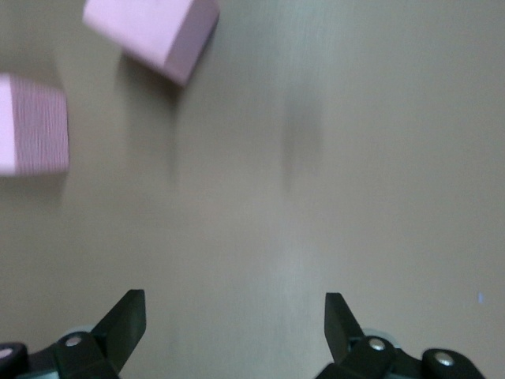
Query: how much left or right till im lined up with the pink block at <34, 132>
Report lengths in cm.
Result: 15.2 cm left, roughly.
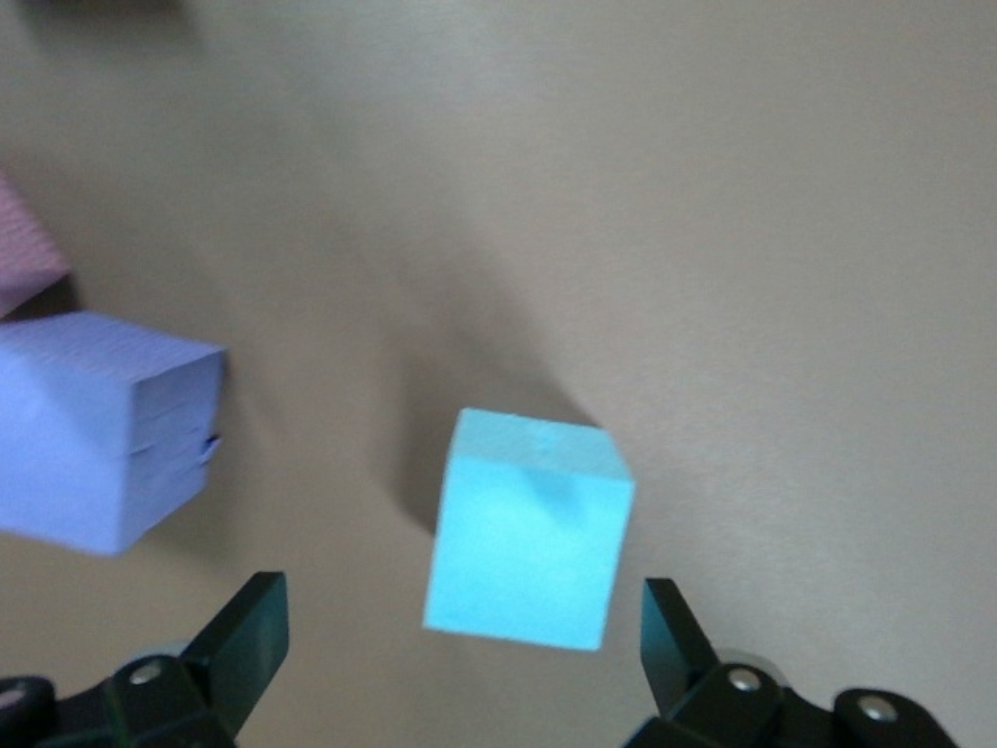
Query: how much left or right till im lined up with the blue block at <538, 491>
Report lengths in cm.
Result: 2.1 cm right, roughly.
